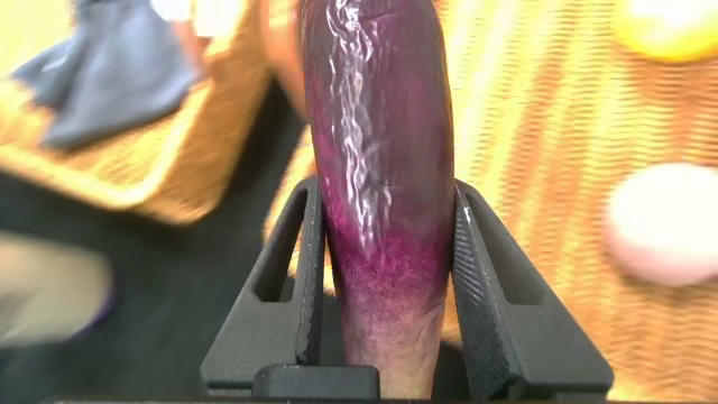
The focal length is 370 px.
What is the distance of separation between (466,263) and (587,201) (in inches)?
7.36

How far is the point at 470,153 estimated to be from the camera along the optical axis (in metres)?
0.260

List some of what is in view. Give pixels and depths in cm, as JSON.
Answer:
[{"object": "glossy purple eggplant", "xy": [381, 167], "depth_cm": 9.7}, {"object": "pale pink ball", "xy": [668, 219], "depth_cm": 18.9}]

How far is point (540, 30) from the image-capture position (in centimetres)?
27.0

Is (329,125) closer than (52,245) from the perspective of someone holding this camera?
Yes

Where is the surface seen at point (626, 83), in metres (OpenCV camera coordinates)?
(0.188, -0.085, 0.252)

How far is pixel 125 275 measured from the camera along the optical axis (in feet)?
0.943

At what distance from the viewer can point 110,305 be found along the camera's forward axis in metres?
0.282

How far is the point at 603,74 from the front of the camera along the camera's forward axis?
256mm

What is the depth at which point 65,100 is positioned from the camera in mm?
303

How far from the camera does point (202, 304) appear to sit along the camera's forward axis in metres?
0.272

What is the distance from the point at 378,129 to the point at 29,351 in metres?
0.353

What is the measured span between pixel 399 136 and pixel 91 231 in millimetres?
318

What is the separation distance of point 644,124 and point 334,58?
0.823 feet

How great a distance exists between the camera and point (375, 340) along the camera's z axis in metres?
0.111

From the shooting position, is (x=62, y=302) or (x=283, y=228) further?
(x=62, y=302)

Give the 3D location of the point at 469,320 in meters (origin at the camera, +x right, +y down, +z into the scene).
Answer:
(0.030, 0.030, 0.096)

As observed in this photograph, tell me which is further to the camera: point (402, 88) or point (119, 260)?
point (119, 260)
